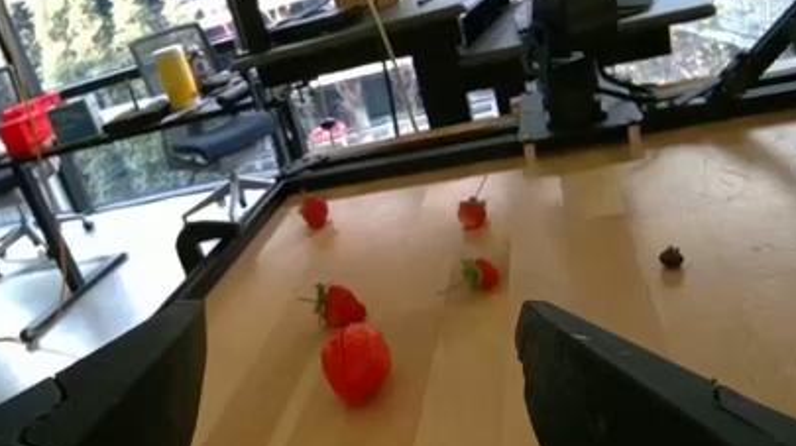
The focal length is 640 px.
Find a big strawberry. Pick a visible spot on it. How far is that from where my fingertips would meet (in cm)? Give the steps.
Where the fingertips would meet: pixel (367, 332), depth ≈ 11.0 cm
Big strawberry: pixel (356, 350), depth ≈ 40.4 cm
Ahead = object depth - fingertip depth = 40.4 - 11.0 = 29.4 cm
Right of the fingertips ≈ 2.0 cm
Down from the fingertips ≈ 6.3 cm
Straight-line distance = √(ahead² + right² + down²) = √(29.4² + 2.0² + 6.3²) = 30.1 cm
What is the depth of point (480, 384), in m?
0.39
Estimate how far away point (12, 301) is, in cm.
297.0
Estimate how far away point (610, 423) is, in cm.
7.8
